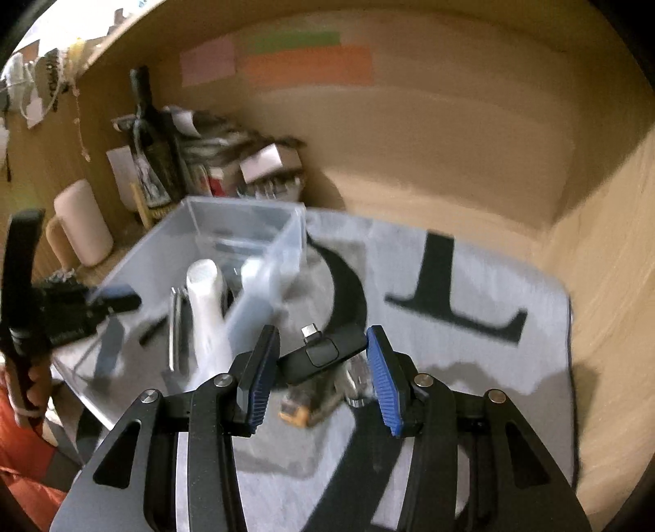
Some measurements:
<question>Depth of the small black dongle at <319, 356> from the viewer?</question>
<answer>120 mm.</answer>
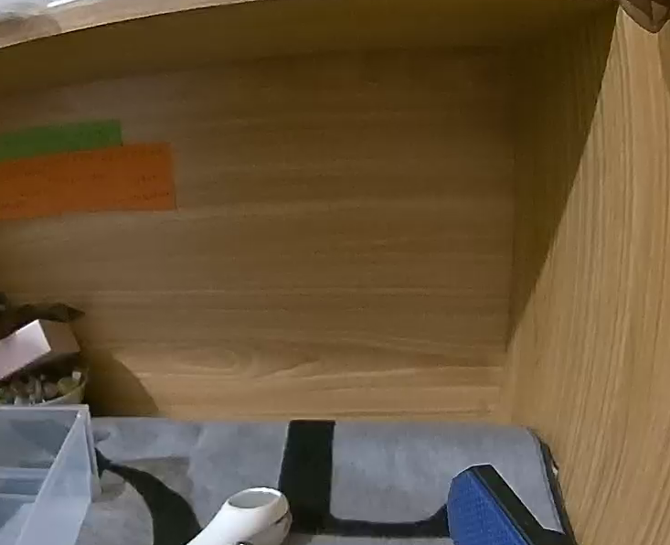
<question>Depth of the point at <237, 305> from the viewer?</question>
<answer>536 mm.</answer>
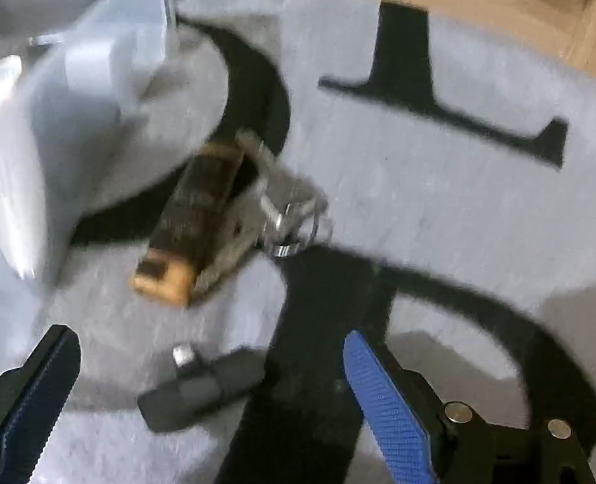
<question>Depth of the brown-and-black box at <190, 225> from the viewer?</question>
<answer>152 mm.</answer>
